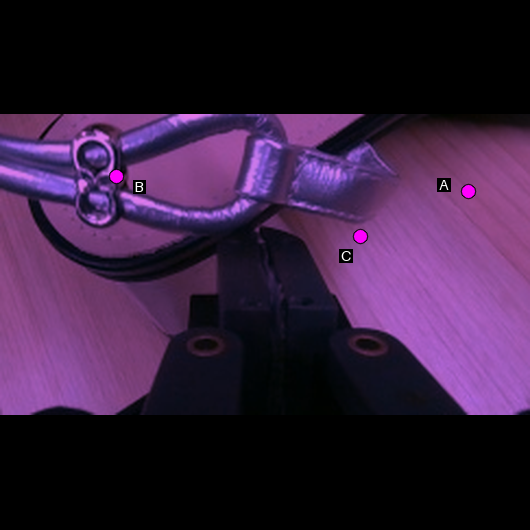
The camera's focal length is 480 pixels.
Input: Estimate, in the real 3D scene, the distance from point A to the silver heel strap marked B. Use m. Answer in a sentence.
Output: I get 0.112 metres.
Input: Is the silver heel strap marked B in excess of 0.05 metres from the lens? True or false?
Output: true
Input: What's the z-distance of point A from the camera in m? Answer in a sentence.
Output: The depth is 0.150 metres.
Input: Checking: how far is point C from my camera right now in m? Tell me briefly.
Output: 0.148 metres or so.
